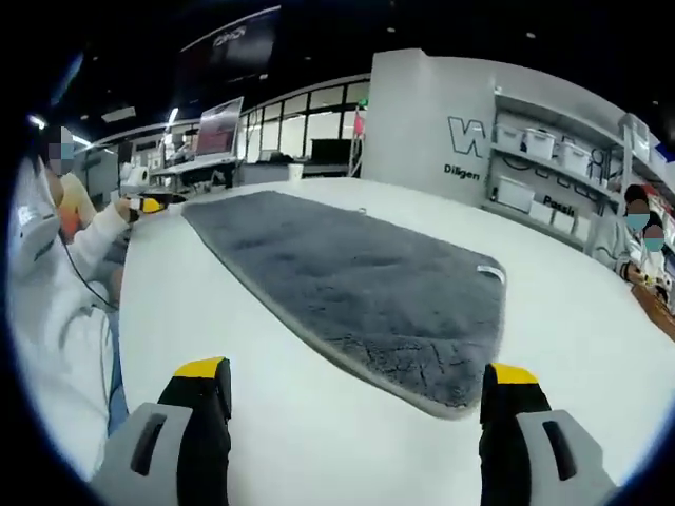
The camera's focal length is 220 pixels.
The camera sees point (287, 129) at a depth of 452.3 cm.
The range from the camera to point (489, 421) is 5.8 cm.
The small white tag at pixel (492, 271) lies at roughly 29.7 cm from the camera.
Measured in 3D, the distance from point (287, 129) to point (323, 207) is 523.7 cm.
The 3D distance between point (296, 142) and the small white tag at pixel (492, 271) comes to 519.6 cm.
